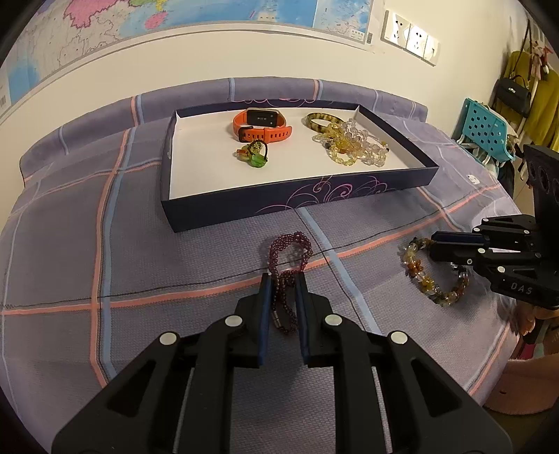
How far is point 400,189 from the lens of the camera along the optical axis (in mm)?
211

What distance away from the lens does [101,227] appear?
133 millimetres

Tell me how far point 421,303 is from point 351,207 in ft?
0.33

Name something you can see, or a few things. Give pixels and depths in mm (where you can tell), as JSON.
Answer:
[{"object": "dark red bead bracelet", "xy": [290, 244]}, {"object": "green charm", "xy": [255, 157], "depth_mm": 197}, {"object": "teal chair", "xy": [484, 129]}, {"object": "open navy box", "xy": [297, 198], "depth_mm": 164}, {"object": "orange watch band", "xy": [262, 127]}]

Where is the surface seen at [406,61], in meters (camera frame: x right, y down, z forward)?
(0.326, -0.427, 0.362)

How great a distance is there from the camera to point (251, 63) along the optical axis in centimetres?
29.7

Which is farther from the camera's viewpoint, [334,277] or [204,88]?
[204,88]

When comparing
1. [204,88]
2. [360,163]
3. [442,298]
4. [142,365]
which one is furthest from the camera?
[204,88]

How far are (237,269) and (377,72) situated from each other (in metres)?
0.53

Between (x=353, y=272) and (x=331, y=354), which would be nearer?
(x=331, y=354)

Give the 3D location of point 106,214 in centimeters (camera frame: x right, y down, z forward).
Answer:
(-15.2, -0.9, 14.2)

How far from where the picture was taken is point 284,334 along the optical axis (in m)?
0.11

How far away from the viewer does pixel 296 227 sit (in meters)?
0.16

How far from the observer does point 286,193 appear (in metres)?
0.15

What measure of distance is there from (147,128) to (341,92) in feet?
1.22

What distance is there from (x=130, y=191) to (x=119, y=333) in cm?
13.0

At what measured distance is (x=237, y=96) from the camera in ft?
1.04

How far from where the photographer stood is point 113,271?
0.377 feet
